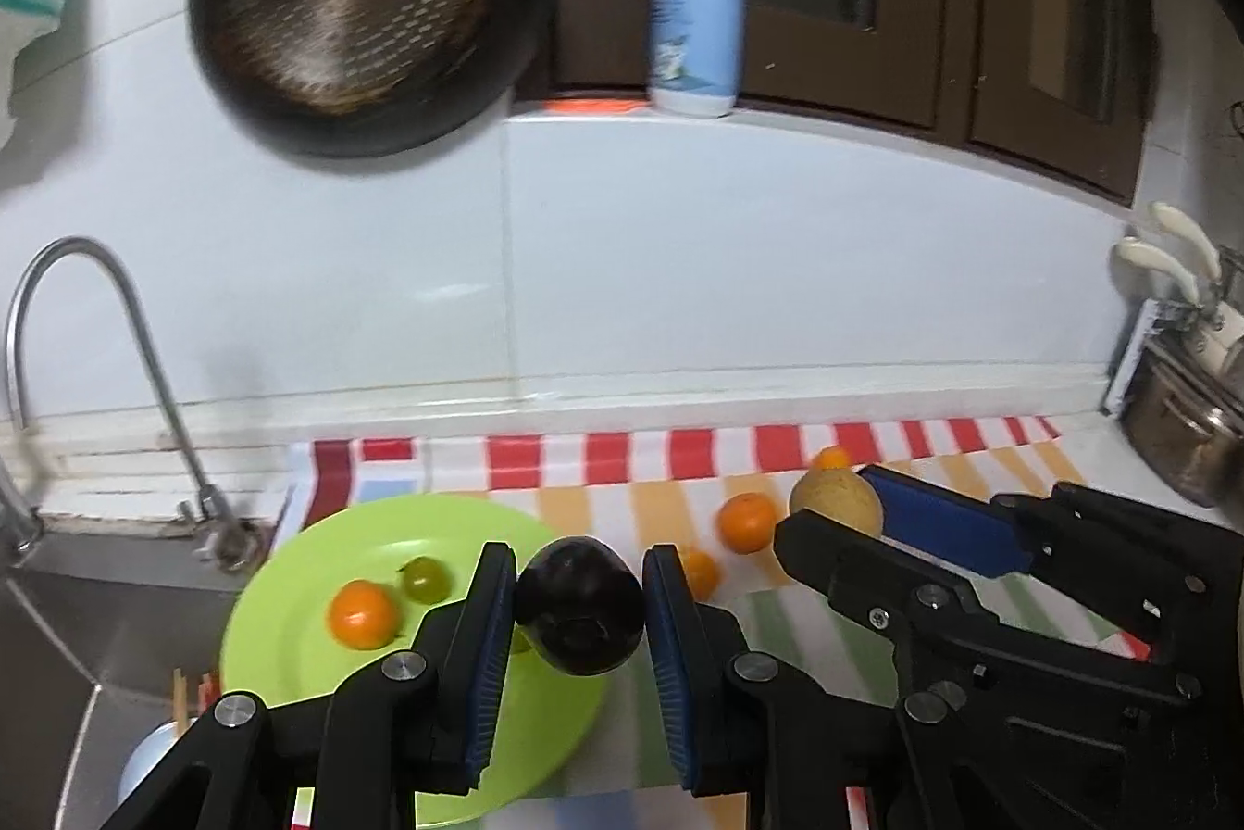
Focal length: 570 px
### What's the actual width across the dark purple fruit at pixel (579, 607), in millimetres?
Something like 26 millimetres.

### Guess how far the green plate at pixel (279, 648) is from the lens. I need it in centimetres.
Roughly 27.3 centimetres from the viewpoint.

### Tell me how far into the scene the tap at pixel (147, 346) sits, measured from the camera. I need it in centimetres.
I'd estimate 26.1 centimetres.

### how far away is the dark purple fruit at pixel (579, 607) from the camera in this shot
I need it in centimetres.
The dark purple fruit at pixel (579, 607) sits about 10.9 centimetres away.

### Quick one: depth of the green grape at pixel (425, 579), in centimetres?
Looks like 30.7 centimetres.

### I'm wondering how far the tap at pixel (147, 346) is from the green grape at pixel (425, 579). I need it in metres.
Estimated: 0.216 metres.

